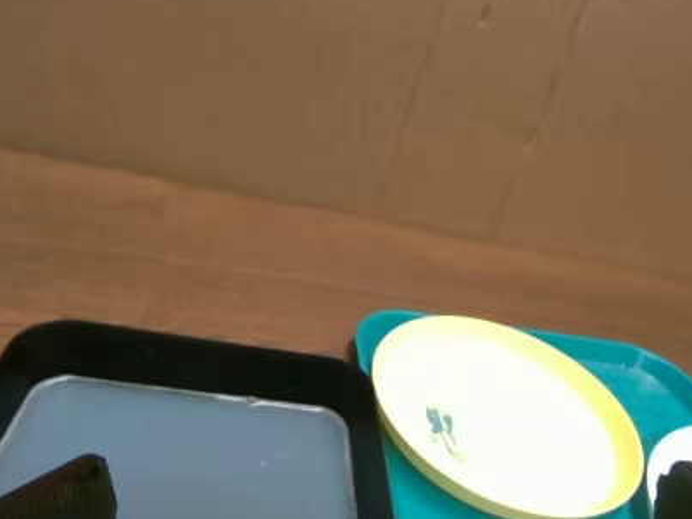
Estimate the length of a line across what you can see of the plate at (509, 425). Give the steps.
Actual span ≈ 18.0 cm
Edge pixels: (379, 344), (627, 498)
Apparent span = √((627 − 379)² + (498 − 344)²) = 292 px
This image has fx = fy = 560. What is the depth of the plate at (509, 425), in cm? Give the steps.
Distance = focal length × actual span ÷ apparent span = 560 × 18.0 ÷ 292 = 34.5 cm
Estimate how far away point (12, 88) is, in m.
0.509
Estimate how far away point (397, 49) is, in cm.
54.7
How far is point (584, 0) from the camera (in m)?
0.553
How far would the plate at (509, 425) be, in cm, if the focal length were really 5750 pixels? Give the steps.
Distance = focal length × actual span ÷ apparent span = 5750 × 18.0 ÷ 292 = 354.5 cm
